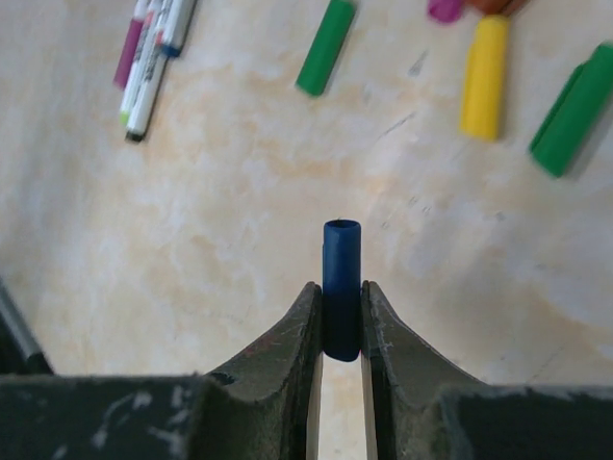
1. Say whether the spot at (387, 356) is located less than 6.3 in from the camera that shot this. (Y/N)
Y
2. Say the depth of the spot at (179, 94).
It's 10.5 in away.
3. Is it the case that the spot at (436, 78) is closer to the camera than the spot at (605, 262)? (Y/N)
N
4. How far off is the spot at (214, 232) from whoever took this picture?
It's about 9.8 in away.
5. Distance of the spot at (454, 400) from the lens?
The depth is 1.3 in.
